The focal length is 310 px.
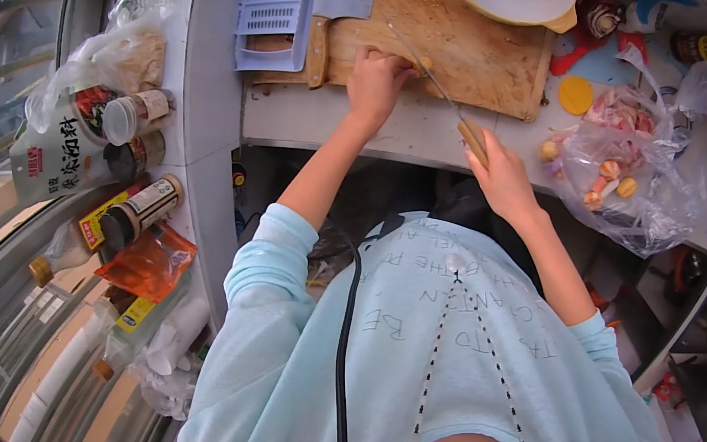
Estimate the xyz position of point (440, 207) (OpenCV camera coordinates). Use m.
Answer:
(0.128, -0.022, 0.455)

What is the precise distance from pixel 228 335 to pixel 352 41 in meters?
0.418

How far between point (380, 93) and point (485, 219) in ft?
0.769

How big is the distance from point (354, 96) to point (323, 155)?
97 millimetres

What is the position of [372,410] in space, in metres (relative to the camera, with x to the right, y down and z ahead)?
(0.010, 0.117, 0.169)

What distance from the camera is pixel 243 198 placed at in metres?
0.845

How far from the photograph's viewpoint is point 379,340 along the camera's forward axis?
0.217 metres

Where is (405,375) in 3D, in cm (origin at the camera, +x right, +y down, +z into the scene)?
(3.4, 10.4, 19.1)

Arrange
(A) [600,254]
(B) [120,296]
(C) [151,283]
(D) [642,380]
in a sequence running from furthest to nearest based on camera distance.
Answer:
(A) [600,254] > (D) [642,380] > (C) [151,283] > (B) [120,296]

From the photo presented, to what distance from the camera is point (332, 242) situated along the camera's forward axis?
3.352ft

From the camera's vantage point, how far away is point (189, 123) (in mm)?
391

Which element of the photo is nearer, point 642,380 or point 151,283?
point 151,283

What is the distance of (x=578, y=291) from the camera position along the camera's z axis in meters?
0.293

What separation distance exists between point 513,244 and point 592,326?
0.188 meters

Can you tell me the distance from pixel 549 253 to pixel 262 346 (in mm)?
315

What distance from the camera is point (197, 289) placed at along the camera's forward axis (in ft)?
1.615

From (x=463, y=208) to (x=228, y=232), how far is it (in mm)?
411

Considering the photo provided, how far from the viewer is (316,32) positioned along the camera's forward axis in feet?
1.319

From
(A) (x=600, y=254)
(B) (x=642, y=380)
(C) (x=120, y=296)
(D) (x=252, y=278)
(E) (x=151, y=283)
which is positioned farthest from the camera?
(A) (x=600, y=254)

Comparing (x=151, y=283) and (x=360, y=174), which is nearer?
(x=151, y=283)

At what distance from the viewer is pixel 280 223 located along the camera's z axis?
12.44 inches

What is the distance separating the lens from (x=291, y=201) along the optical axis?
0.337 m
